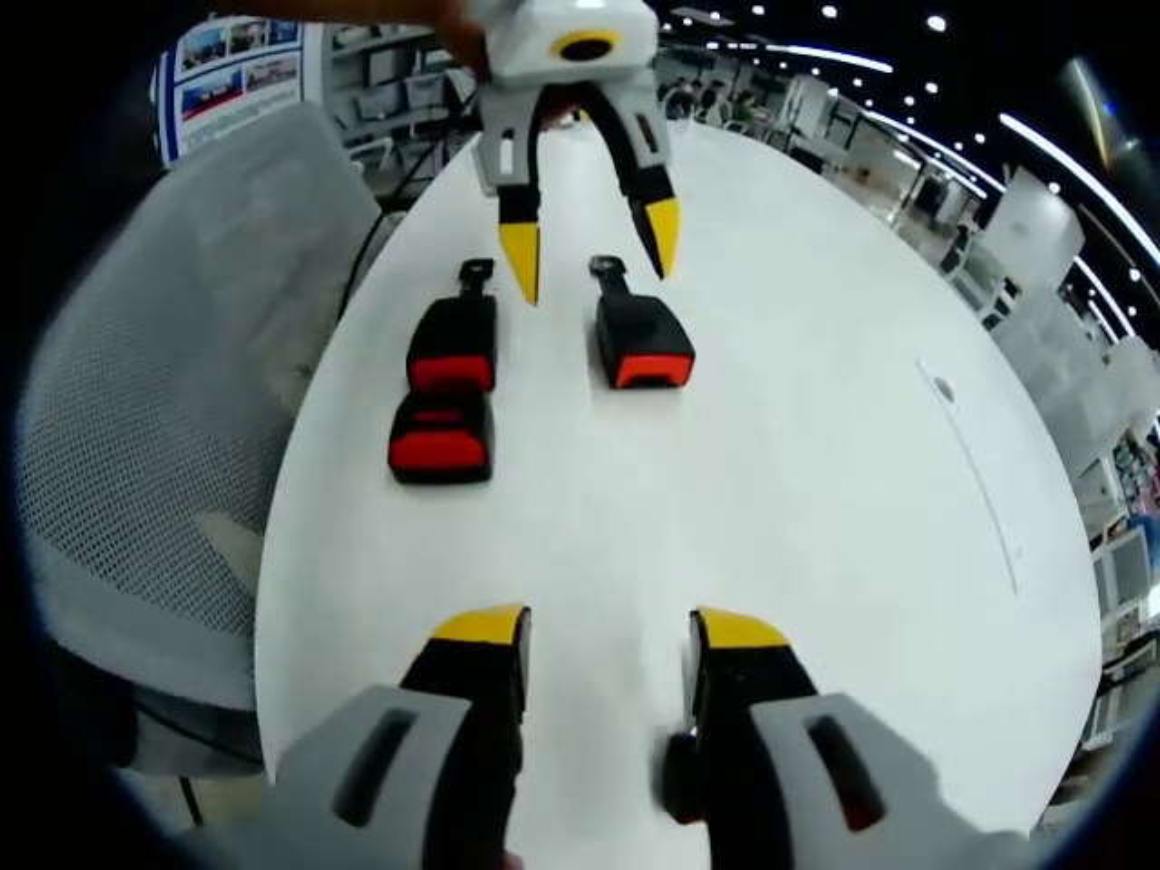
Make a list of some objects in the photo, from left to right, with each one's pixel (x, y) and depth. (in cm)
white chair: [374, 156]; 153.9 cm
black seat belt buckle: [435, 437]; 16.0 cm
black seat belt buckle: [454, 343]; 18.8 cm
black seat belt buckle: [640, 343]; 20.7 cm

